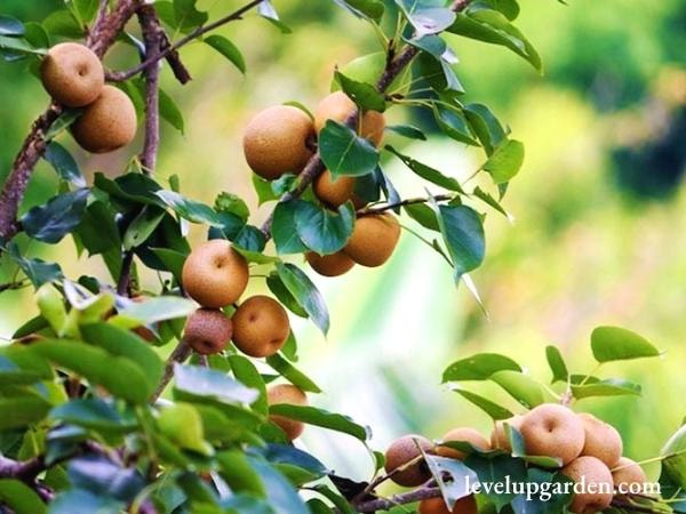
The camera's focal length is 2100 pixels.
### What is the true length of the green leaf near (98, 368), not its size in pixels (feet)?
0.3 ft.

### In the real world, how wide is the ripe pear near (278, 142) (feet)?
0.2 ft.

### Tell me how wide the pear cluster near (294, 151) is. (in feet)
0.4 ft.

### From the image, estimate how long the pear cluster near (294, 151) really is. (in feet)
0.6 ft.

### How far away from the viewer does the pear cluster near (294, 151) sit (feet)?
6.8 ft.

